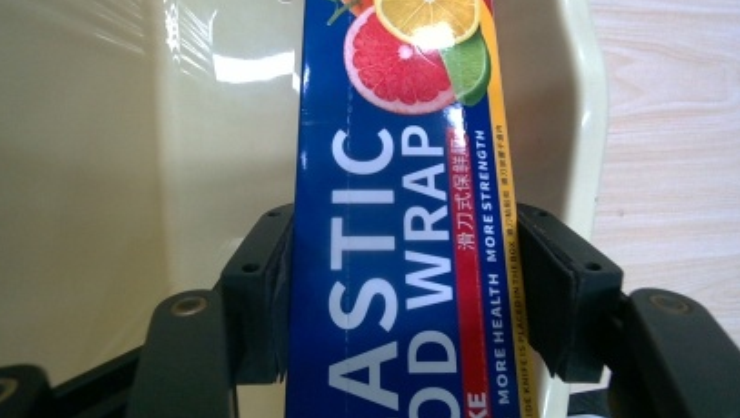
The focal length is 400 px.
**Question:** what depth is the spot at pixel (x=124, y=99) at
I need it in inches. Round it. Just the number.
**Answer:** 7

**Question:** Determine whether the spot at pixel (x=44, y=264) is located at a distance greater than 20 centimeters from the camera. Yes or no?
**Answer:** No

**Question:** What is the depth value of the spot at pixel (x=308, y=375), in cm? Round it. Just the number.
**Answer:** 8

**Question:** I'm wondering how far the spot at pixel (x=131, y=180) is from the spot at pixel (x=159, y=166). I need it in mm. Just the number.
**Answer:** 34

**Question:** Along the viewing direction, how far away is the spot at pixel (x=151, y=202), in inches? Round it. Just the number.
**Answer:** 8

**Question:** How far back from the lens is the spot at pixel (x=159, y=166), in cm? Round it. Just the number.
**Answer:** 22

